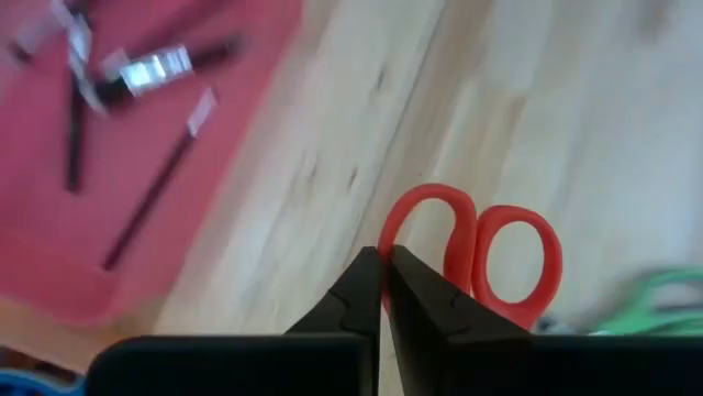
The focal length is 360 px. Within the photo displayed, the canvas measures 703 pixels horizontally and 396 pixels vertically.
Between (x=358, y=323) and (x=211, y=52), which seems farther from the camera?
(x=211, y=52)

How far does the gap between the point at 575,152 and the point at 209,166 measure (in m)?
0.25

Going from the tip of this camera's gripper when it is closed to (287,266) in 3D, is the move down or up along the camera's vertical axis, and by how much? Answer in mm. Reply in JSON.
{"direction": "down", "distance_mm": 22}

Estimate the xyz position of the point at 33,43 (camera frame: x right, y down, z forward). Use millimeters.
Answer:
(-224, -111, 247)

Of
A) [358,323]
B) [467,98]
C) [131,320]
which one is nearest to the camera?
[358,323]

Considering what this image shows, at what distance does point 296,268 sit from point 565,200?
7.29 inches

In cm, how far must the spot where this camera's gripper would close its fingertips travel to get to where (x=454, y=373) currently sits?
5.6

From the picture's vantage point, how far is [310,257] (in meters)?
0.23

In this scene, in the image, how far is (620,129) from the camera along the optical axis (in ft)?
0.82

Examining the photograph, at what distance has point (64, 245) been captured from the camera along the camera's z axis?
224 millimetres

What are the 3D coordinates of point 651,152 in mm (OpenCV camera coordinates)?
(208, -35, 246)

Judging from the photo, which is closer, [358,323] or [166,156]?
[358,323]

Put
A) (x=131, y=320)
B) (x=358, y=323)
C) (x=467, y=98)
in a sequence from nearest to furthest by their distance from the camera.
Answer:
(x=358, y=323) → (x=131, y=320) → (x=467, y=98)

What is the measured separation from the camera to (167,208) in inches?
9.09

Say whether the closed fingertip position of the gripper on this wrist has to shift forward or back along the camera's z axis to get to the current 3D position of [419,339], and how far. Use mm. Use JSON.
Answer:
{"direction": "back", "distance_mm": 39}

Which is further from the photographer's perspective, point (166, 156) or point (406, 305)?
point (166, 156)

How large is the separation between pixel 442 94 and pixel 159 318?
0.24m

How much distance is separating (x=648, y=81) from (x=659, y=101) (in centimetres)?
1.6

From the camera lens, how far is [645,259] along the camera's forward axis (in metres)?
0.23

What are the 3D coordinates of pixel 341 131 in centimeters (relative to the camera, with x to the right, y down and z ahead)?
(-0.9, -4.8, 24.5)

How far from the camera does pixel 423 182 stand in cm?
24.0

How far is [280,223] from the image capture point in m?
0.23

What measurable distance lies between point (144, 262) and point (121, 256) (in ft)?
0.05

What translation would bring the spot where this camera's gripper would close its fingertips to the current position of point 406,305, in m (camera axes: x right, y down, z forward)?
(0.002, 0.004, -0.031)

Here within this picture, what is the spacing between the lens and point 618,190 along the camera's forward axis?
241 mm

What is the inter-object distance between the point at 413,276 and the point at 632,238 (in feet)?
0.75

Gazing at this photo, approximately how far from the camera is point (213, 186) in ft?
0.77
